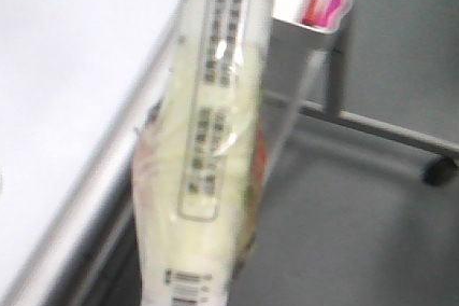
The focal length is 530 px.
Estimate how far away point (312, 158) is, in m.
1.224
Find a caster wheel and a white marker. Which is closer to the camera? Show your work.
Caster wheel: at (438, 166), depth ≈ 114.5 cm
White marker: at (196, 238), depth ≈ 8.1 cm
Compare the depths: 8.1 < 114.5
Answer: white marker
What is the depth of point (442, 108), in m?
1.214
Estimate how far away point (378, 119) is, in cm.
122.9
